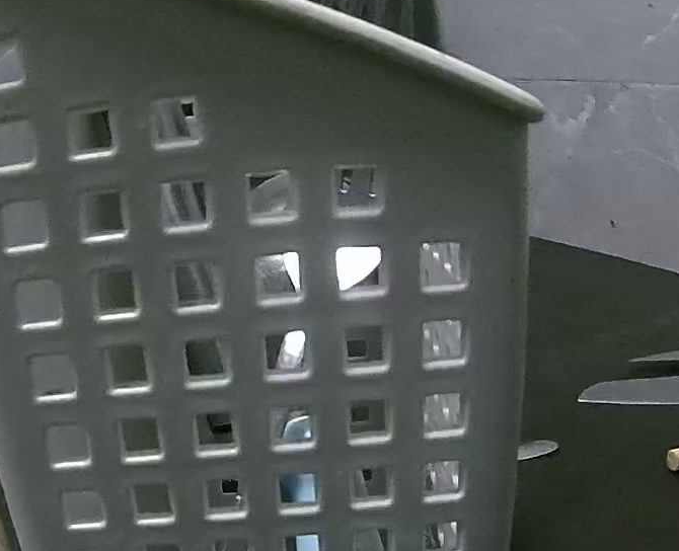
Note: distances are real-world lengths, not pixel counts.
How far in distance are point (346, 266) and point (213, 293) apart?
0.047 feet

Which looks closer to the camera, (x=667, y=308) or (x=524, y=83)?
(x=667, y=308)

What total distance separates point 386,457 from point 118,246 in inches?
1.53

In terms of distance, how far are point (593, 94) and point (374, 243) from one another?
56.6 centimetres

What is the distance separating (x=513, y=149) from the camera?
7.8 centimetres

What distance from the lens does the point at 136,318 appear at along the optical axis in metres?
0.08

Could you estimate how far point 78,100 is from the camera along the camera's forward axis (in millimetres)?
72

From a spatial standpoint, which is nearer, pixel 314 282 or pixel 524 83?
pixel 314 282

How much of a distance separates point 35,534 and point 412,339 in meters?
0.05

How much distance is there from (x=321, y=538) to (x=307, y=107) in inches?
2.02

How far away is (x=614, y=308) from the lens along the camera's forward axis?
468 mm

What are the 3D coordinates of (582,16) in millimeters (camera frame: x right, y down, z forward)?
(199, -217, 575)

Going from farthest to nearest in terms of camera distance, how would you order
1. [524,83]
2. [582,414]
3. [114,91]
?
1. [524,83]
2. [582,414]
3. [114,91]

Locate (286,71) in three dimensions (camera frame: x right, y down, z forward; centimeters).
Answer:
(-0.5, -2.0, 7.3)

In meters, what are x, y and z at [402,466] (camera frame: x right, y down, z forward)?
(0.008, 0.022, 0.087)

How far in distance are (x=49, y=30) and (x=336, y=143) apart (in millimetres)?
31

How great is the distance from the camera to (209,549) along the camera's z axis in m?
0.09

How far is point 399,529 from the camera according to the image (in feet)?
0.29

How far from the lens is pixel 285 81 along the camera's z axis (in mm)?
73

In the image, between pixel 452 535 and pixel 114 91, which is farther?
pixel 452 535

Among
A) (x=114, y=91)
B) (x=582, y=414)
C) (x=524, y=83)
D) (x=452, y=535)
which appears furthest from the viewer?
(x=524, y=83)

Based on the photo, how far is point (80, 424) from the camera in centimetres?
8.1

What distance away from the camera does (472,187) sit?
7.9 centimetres
